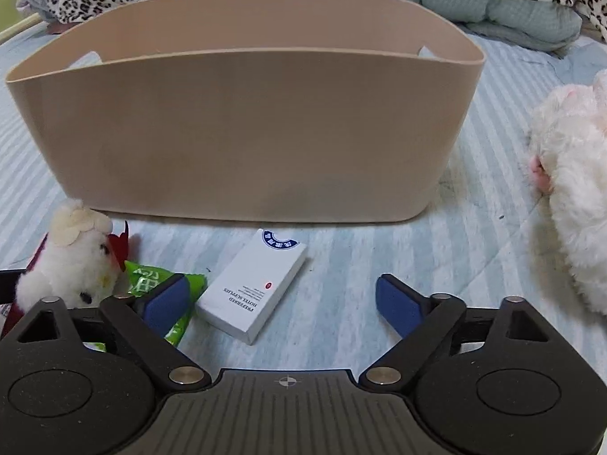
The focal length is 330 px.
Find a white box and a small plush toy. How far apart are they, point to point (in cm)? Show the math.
White box: at (257, 285), depth ≈ 16.0 cm
Small plush toy: at (74, 263), depth ≈ 13.7 cm
Gap in the image plane ≈ 9.0 cm
Depth gap = 16.0 − 13.7 = 2.3 cm
Distance = √(gap in the image plane² + depth gap²) = √(9.0² + 2.3²) = 9.3 cm
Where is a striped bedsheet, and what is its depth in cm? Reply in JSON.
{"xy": [378, 245], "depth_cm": 19.3}
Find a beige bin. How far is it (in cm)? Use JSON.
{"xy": [244, 137], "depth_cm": 15.5}
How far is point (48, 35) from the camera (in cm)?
71.2
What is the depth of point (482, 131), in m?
0.28
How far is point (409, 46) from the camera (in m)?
0.26
